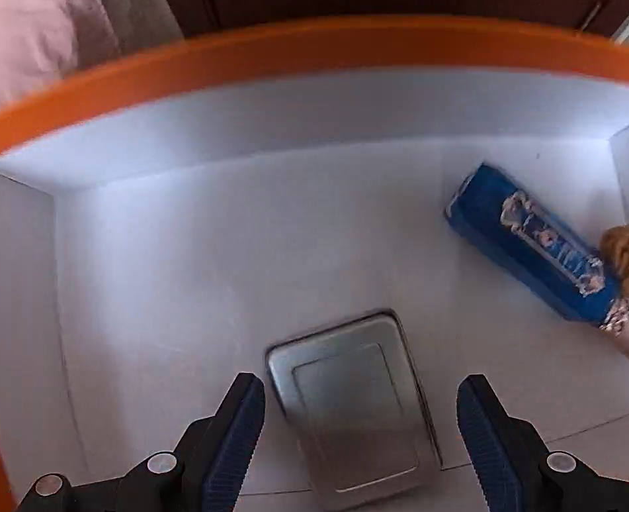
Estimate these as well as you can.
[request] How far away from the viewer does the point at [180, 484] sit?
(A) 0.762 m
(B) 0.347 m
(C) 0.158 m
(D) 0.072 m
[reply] D
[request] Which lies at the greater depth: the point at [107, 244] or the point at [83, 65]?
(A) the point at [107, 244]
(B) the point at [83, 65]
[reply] B
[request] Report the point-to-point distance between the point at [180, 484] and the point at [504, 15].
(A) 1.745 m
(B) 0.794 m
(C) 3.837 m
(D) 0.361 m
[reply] B
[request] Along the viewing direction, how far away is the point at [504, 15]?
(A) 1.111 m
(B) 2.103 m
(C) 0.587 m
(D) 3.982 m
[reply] C
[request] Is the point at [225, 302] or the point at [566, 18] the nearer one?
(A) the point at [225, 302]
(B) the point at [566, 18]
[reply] A
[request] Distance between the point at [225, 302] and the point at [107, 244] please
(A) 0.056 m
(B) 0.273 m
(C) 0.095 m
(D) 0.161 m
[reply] A
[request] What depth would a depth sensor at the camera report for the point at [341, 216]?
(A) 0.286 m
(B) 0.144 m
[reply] B
